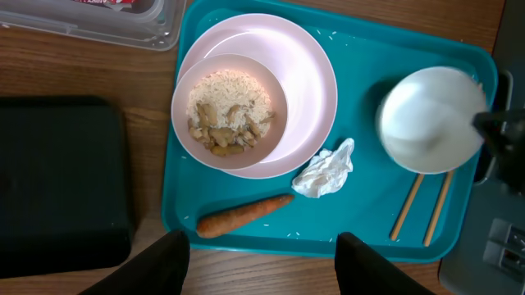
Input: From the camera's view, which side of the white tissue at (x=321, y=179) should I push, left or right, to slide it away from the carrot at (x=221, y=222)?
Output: Left.
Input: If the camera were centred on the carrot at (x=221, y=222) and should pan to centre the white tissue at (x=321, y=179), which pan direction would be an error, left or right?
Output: Left.
